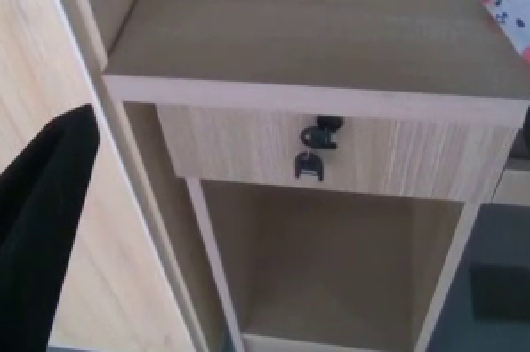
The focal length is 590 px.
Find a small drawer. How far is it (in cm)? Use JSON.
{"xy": [429, 160], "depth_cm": 49.5}
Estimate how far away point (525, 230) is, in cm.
110.3
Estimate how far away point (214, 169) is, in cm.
53.9
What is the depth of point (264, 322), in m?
0.906
